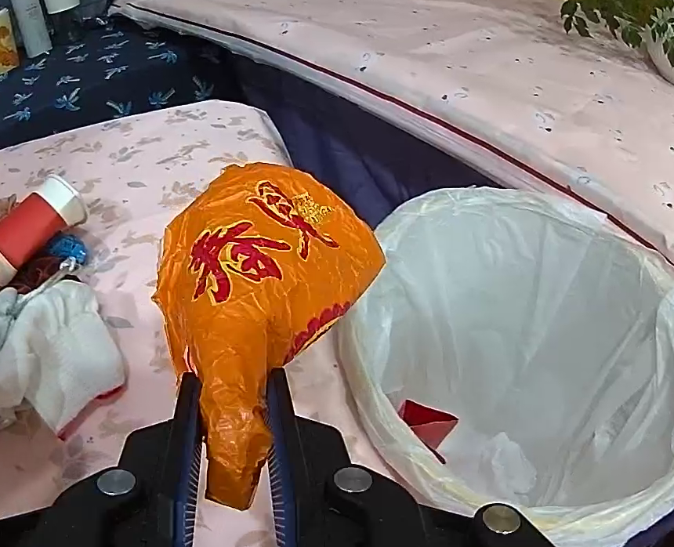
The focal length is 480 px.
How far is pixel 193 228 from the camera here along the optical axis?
0.146m

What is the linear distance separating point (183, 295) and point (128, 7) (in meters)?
0.944

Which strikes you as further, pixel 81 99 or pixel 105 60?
pixel 105 60

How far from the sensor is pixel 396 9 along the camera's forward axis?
666 millimetres

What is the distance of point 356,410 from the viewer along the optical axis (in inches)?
9.52

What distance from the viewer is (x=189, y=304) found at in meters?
0.124

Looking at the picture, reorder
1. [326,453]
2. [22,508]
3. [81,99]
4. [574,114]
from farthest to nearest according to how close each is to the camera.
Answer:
1. [81,99]
2. [574,114]
3. [22,508]
4. [326,453]

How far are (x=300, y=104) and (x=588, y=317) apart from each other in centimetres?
58.9

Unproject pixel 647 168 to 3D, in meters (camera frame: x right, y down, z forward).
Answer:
(0.281, -0.088, 0.359)

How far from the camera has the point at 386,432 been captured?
220 millimetres

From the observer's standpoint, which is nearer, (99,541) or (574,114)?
(99,541)

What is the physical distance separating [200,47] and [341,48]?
381 millimetres

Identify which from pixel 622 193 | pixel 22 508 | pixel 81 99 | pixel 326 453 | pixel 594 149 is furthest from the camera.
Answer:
pixel 81 99

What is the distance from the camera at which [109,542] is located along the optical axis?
60 millimetres

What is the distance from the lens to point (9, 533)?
58 millimetres

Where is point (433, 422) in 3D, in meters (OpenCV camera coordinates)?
(0.091, 0.133, 0.422)

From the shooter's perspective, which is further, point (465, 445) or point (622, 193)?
point (465, 445)

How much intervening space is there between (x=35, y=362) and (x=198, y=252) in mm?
140

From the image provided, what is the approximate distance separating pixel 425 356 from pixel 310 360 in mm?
204

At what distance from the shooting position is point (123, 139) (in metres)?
0.450

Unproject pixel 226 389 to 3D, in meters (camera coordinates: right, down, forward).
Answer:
(-0.024, 0.026, 0.104)

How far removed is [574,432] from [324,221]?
0.349m

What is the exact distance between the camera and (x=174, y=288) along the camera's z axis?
139 mm
